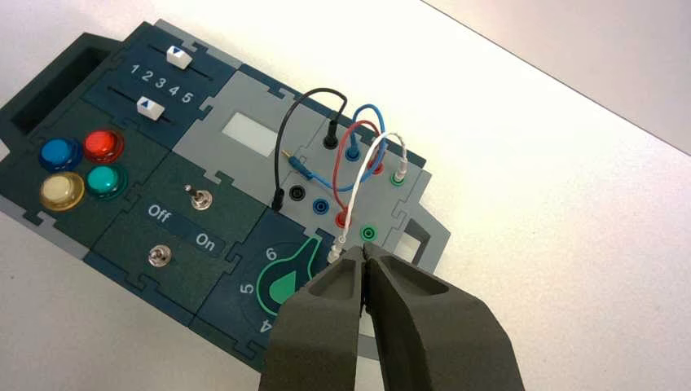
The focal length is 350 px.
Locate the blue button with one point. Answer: (60, 154)
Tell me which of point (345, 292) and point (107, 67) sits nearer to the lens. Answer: point (345, 292)
